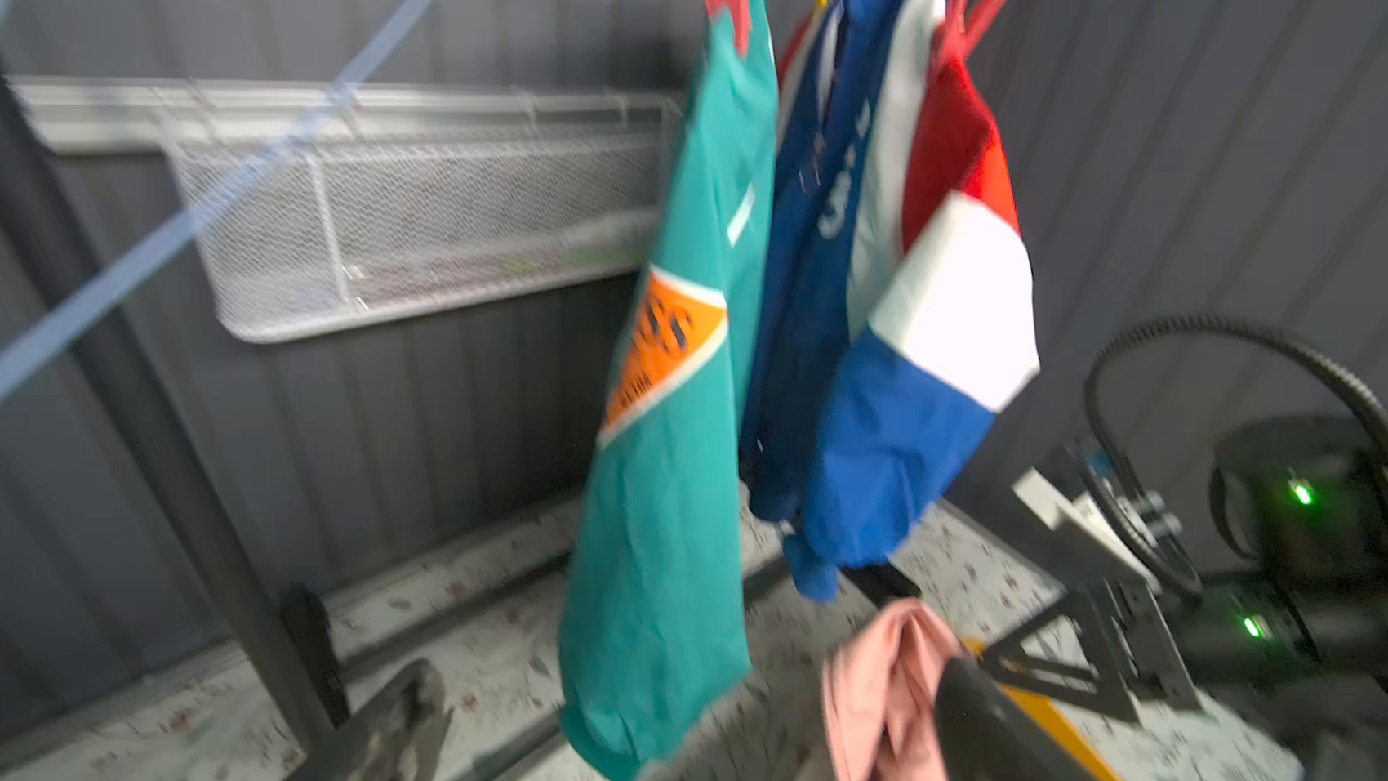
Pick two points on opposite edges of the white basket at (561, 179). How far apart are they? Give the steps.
Real span: about 15.4 cm
Edges: (424, 113), (462, 304)
Span in the image = sqrt((462 - 424)^2 + (304 - 113)^2) = 195 px
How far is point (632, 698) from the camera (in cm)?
31.9
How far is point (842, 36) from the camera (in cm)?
44.0
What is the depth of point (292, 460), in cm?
52.2
